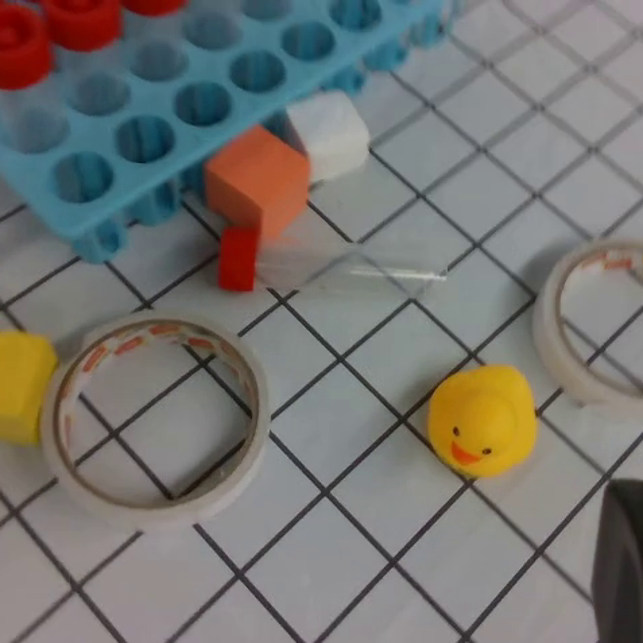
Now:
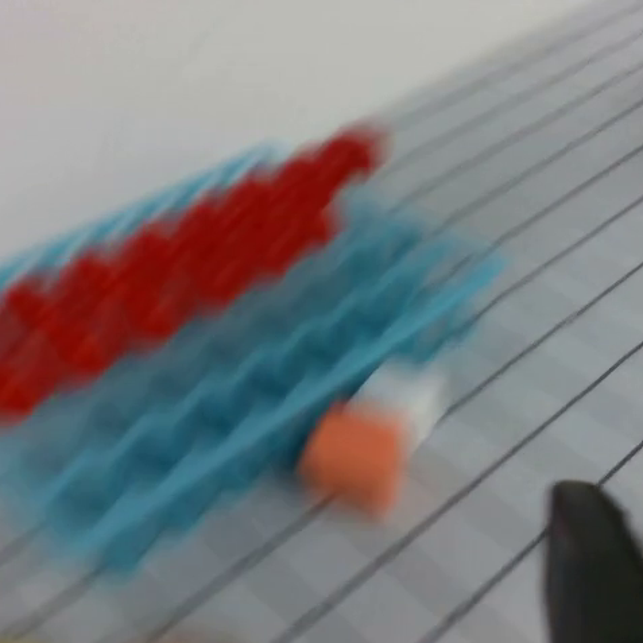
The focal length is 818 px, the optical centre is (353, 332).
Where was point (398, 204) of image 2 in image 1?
out of view
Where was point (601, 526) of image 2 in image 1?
on the gripper
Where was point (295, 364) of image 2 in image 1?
[282, 48]
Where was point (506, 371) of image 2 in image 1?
[475, 70]
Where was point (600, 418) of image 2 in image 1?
[557, 123]
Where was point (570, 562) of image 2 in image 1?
on the gripper
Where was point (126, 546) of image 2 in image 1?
[125, 216]
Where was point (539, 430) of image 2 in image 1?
[502, 131]
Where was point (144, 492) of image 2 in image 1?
[149, 167]
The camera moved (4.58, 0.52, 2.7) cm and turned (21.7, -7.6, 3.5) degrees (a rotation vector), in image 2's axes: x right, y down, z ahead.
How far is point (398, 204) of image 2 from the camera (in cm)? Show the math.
Match in image 1: out of view, so can't triangulate
Estimated depth ≈ 60.4 cm
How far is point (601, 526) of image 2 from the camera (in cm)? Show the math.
Match in image 1: it moves with the camera, so can't triangulate
Estimated depth ≈ 9.6 cm
